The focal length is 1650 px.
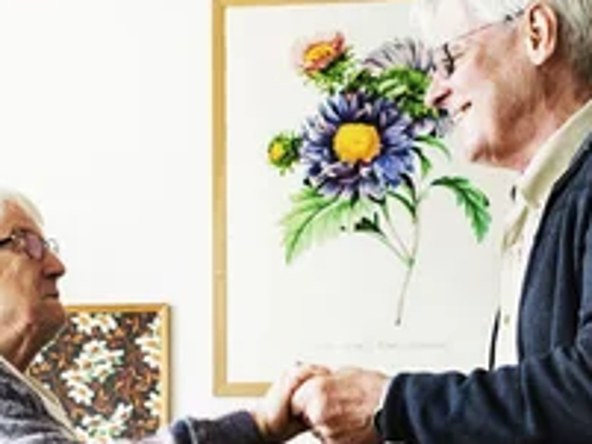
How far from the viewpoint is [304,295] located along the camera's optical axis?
356 centimetres

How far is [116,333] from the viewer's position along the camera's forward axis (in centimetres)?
359

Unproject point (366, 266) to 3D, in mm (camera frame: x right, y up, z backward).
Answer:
(153, -96, -3560)

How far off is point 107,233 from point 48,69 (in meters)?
0.42

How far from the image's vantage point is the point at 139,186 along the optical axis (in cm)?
367

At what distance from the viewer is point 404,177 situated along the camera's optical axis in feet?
11.8

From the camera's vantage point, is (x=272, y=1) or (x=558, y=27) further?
(x=272, y=1)

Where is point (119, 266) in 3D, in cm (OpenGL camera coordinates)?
(-39, -10, -363)

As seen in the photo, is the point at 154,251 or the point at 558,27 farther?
the point at 154,251

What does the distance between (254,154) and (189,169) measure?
0.49 feet

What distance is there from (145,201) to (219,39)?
0.40 metres

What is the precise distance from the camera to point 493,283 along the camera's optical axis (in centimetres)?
352

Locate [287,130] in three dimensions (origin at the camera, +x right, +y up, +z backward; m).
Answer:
(-0.02, 0.20, -3.64)

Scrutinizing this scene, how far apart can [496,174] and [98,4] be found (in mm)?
991

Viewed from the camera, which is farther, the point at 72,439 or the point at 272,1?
the point at 272,1

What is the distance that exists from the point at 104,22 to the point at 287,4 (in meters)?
0.43

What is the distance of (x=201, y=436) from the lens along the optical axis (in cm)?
187

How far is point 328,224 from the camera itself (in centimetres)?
359

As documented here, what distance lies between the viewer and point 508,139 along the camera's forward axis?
188 cm

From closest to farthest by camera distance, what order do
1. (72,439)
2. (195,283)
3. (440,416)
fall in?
(440,416)
(72,439)
(195,283)

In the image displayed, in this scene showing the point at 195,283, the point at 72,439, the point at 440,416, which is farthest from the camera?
the point at 195,283

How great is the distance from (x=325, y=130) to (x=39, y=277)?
5.11 feet

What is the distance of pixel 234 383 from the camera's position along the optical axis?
3551mm
